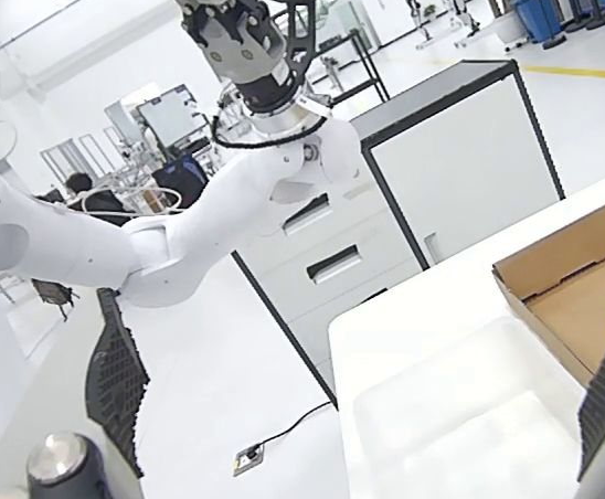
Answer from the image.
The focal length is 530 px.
[request] Of pixel <141, 31> and pixel <299, 421>, which one is farther from the camera?
[reply] Pixel <141, 31>.
[request] Of pixel <45, 425> and pixel <469, 1>, which one is farther from the camera?
[reply] Pixel <469, 1>.
[request] Of pixel <104, 465> and pixel <41, 110>, which one is farther from the camera?
[reply] Pixel <41, 110>.
[request] Please give distance of pixel <45, 425> from pixel <141, 31>.
[reply] Roughly 7.28 m.
